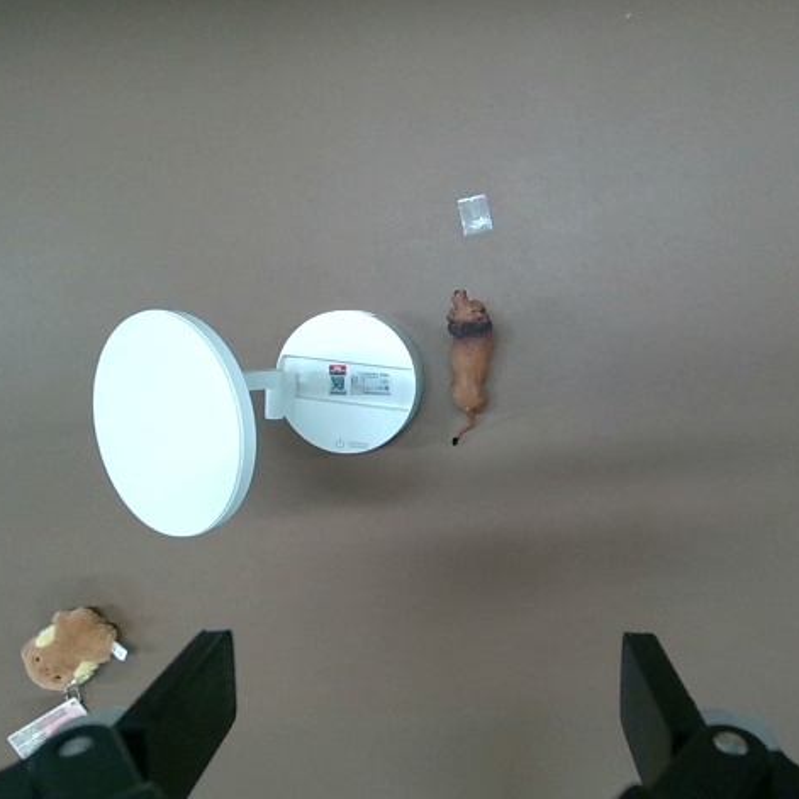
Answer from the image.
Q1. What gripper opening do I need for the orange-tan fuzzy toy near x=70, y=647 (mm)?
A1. 83 mm

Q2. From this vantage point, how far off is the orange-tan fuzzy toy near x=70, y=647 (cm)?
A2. 59.6 cm

